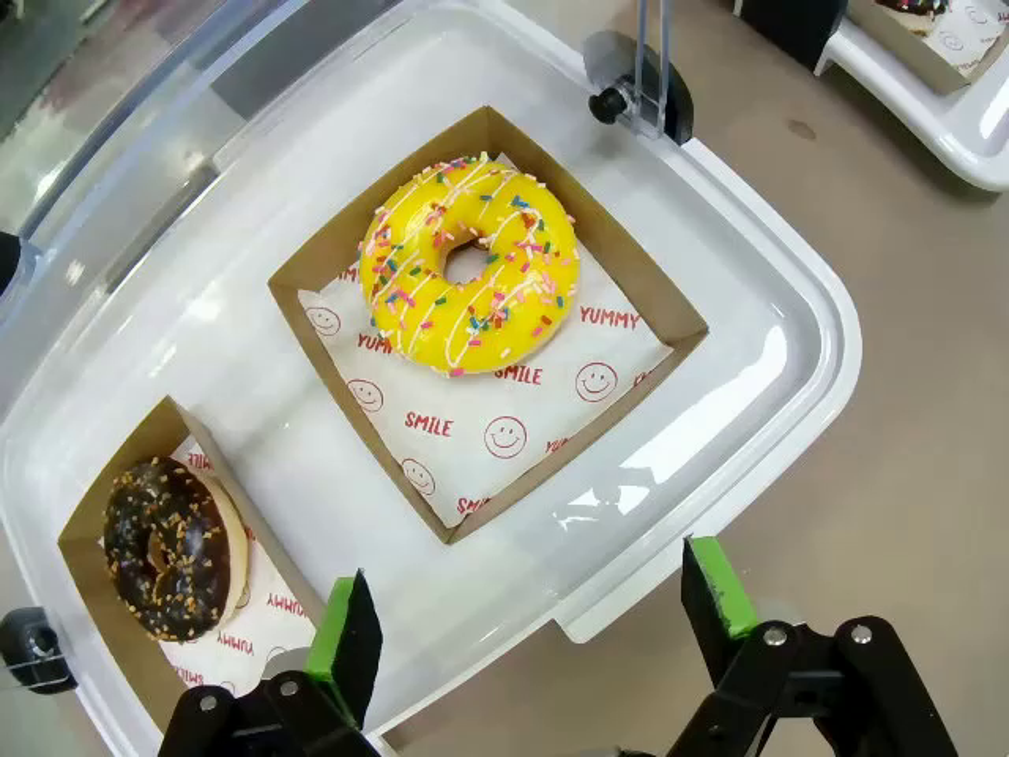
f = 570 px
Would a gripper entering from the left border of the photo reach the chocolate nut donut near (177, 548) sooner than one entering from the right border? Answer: yes
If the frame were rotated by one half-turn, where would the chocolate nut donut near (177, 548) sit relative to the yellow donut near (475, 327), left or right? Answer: right
